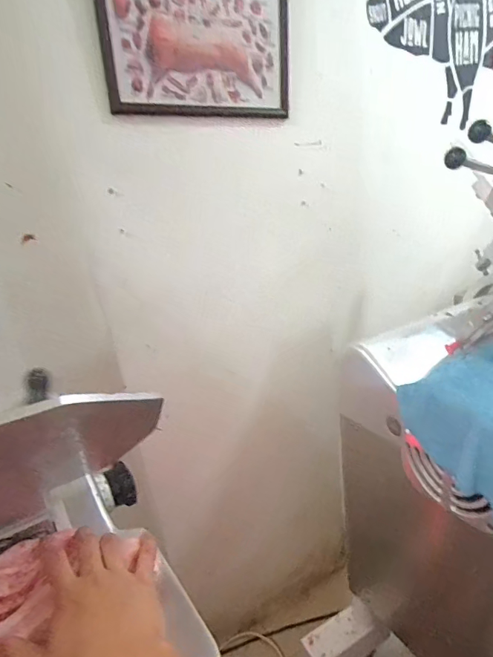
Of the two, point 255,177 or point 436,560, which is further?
point 436,560

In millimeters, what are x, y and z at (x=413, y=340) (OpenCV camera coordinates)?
(303, 23, 775)

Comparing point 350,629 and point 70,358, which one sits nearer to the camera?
point 70,358

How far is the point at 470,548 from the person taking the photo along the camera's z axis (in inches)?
40.51

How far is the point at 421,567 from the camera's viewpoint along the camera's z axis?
106.0 cm

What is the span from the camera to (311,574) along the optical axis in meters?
1.27

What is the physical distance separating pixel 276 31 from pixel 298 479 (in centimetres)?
102.5

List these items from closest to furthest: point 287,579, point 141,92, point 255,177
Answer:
point 141,92, point 255,177, point 287,579

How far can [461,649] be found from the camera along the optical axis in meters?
0.96

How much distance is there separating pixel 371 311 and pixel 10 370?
0.93 metres

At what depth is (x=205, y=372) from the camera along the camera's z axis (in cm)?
100.0

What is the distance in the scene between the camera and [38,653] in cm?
37.5

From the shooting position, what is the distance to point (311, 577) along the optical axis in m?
1.27

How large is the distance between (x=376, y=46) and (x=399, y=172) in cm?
30.0

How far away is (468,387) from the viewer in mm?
490

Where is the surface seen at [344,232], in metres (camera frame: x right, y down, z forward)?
(0.252, -0.241, 1.120)

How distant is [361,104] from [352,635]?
1.25 meters

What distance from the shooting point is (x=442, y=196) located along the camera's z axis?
4.267 ft

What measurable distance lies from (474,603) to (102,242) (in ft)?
3.80

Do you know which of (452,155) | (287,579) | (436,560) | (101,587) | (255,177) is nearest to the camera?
(101,587)

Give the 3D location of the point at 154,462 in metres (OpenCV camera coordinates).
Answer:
(-0.195, 0.291, 0.945)

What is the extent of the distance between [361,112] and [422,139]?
256 millimetres

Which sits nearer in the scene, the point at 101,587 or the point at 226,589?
the point at 101,587
